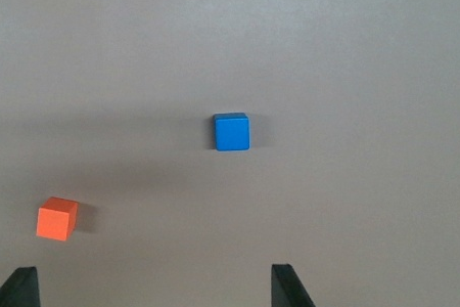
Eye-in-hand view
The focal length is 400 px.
The 3D distance between the blue block at pixel <232, 126> and the orange-red cube at pixel <57, 215> comes to 0.309 m.
The blue block at pixel <232, 126> measures 0.051 m across.
The depth of the blue block at pixel <232, 126> is 0.586 m.
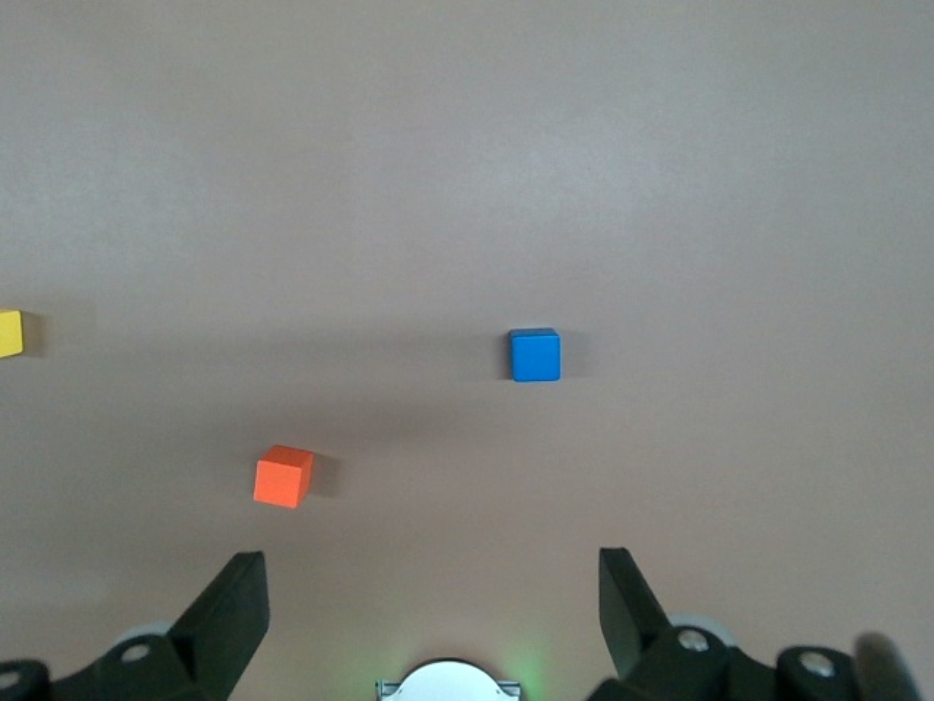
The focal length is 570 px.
The 3D distance between the orange-red cube at pixel <283, 470> and the blue block at pixel <536, 346> comes to 0.309 m.
The depth of the blue block at pixel <536, 346> is 0.591 m.
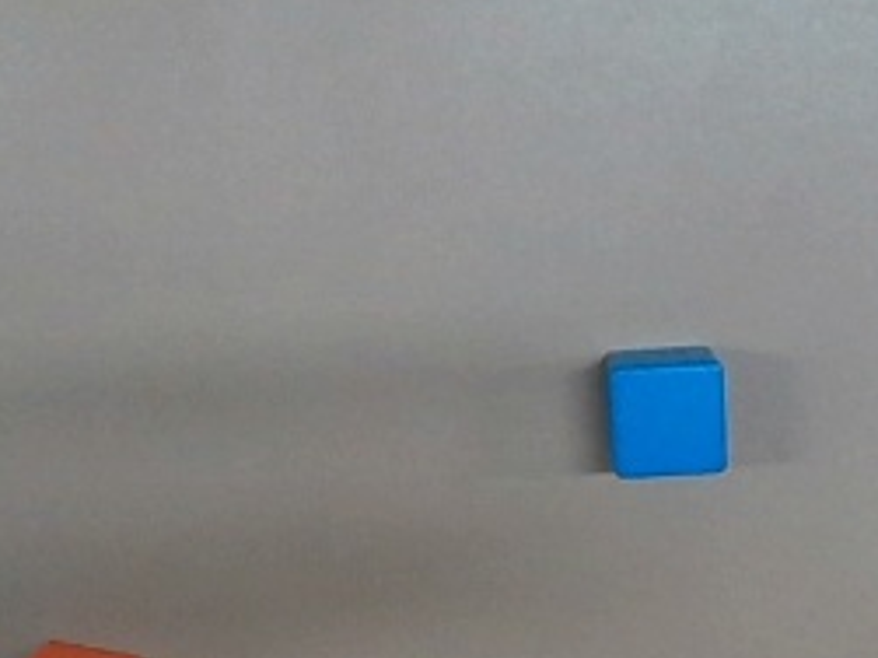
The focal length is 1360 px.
The depth of the blue block at pixel <669, 393> is 0.588 m.
